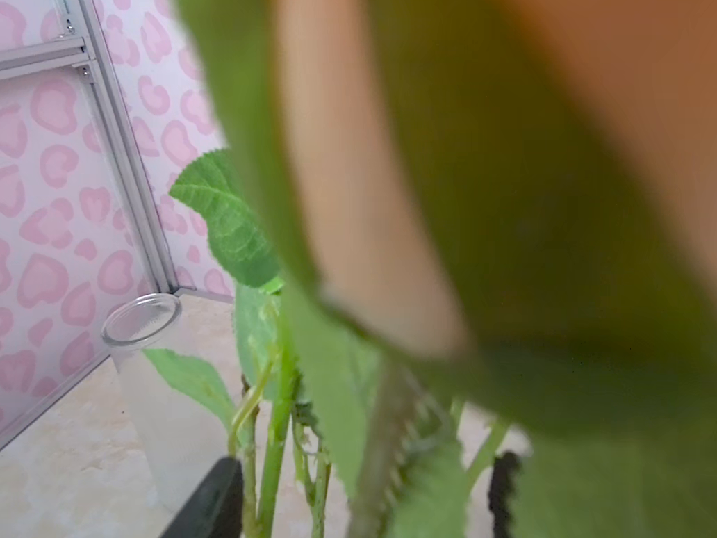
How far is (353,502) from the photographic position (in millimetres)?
100

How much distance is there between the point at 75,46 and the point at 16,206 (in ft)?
0.73

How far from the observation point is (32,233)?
0.66 meters

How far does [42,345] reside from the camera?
2.301 ft

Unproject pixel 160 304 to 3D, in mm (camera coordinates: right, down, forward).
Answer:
(-181, 28, 435)

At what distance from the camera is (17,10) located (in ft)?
1.91

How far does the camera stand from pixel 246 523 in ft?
0.56

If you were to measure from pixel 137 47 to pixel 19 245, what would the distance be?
12.04 inches

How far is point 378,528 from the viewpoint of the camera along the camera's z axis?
0.325ft

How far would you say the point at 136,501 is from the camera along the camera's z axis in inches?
20.14

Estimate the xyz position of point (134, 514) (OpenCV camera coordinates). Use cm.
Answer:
(-22.5, 22.9, 50.0)

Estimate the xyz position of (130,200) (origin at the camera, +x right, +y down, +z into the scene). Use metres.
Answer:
(-0.379, -0.109, 0.774)

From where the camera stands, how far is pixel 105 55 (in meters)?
0.67

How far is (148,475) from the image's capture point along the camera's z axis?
0.54 metres

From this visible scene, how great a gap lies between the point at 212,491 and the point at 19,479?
1.998ft

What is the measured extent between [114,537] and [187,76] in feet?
1.72

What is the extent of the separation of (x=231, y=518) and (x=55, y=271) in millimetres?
740

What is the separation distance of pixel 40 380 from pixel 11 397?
1.59 inches
